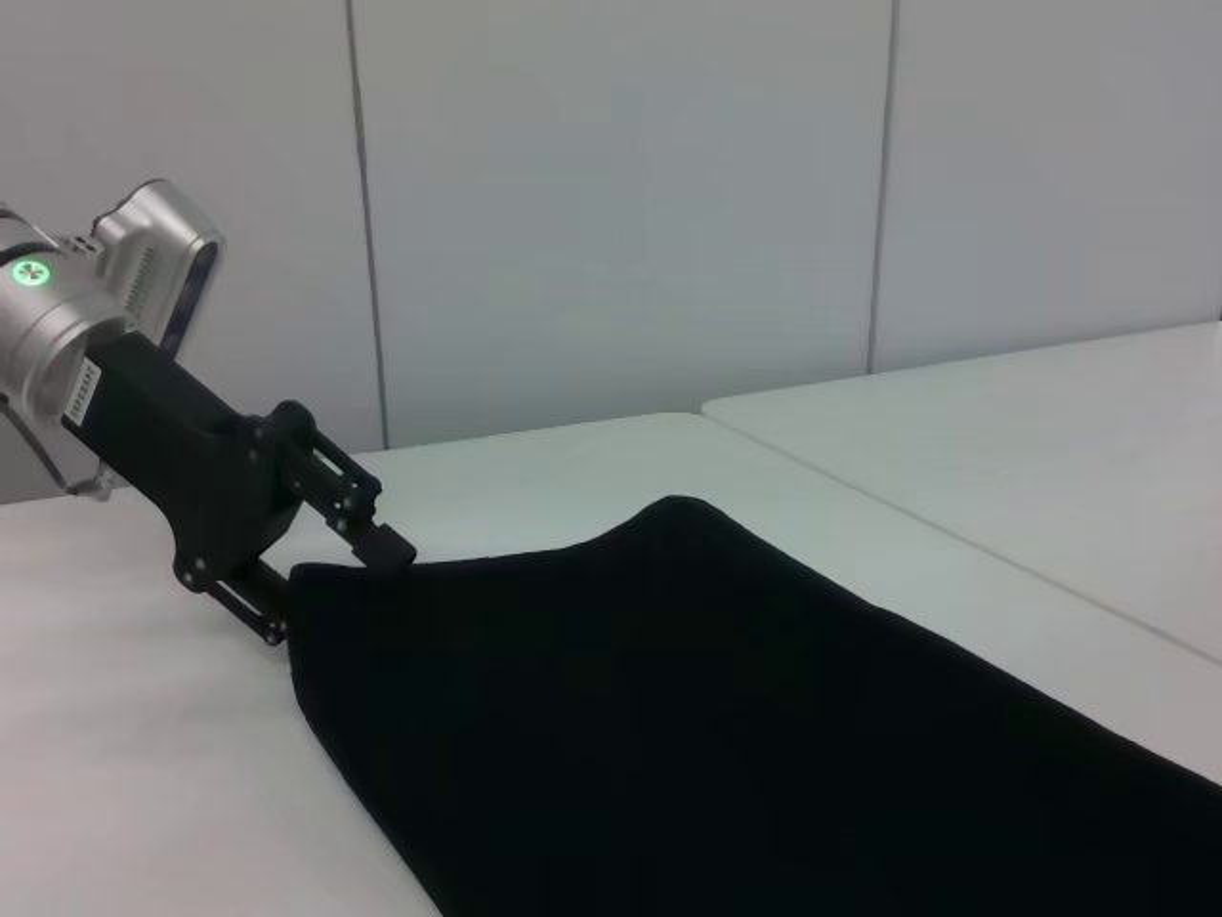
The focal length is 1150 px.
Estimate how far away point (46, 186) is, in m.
0.693
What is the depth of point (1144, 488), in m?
0.674
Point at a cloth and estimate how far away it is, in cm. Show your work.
Pixel: (652, 717)
Opposite edges: (302, 707), (1066, 707)
Size in the image = 1066 - 302 = 764 px
Real size ≈ 28.8 cm
Distance = focal length * real size / size in the image = 1150 * 28.8 / 764 = 43.4 cm
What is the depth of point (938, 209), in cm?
93.6
